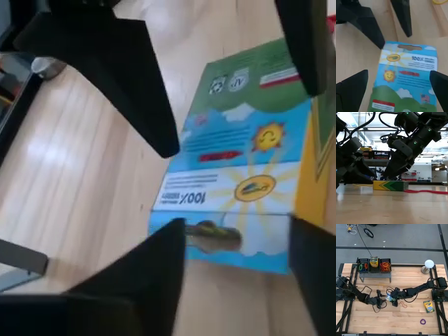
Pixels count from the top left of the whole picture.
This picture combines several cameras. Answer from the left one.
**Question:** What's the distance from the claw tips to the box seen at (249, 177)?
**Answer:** My estimate: 2.2 cm.

